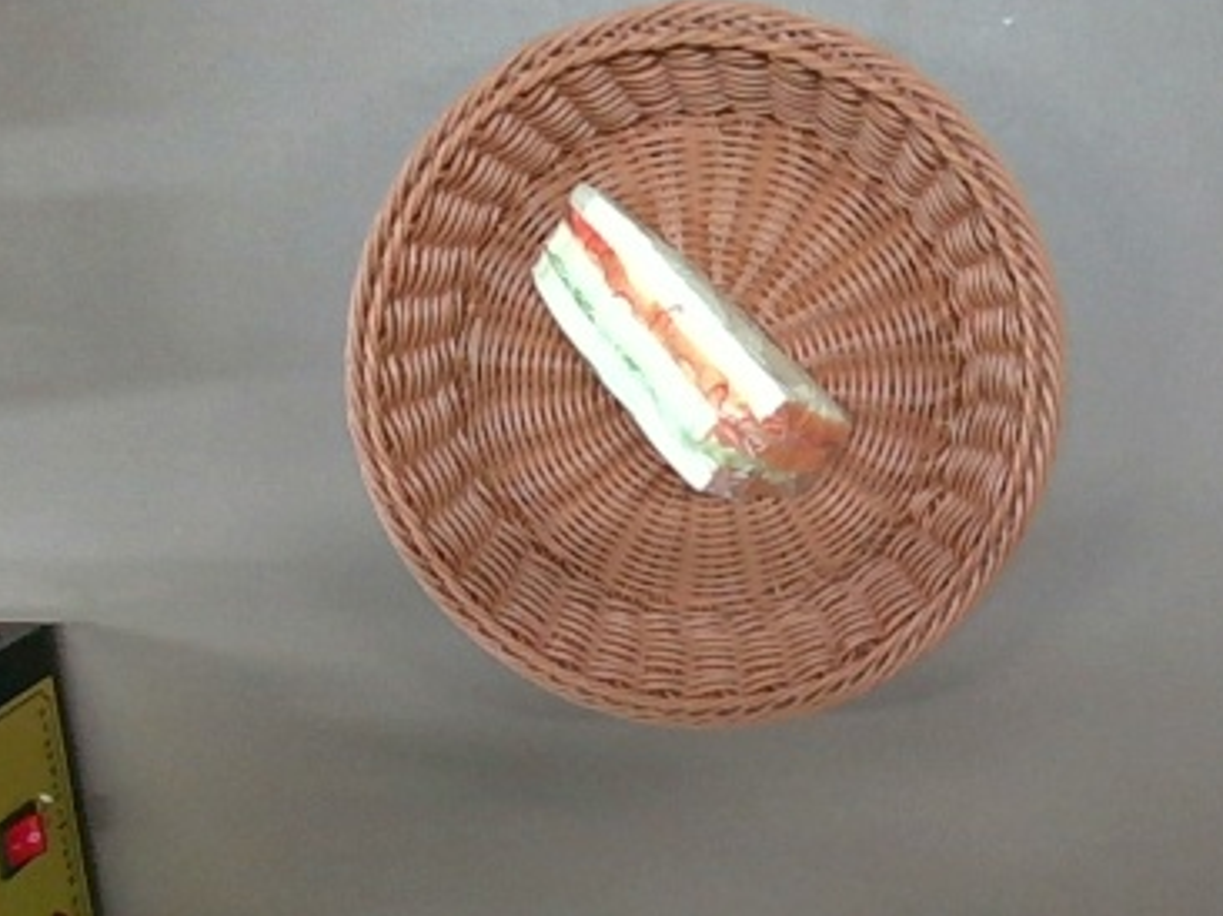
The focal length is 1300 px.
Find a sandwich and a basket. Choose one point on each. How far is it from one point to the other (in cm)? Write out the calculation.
Sandwich: pixel (680, 349), depth: about 47.8 cm
Basket: pixel (469, 513), depth: about 57.6 cm
Gap in the image plane: about 11.2 cm
Depth gap = 57.6 - 47.8 = 9.8 cm
Distance = sqrt(gap in the image plane^2 + depth gap^2) = sqrt(11.2^2 + 9.8^2) = 14.9 cm
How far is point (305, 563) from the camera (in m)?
0.611
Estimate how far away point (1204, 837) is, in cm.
64.7
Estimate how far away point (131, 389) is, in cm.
58.8
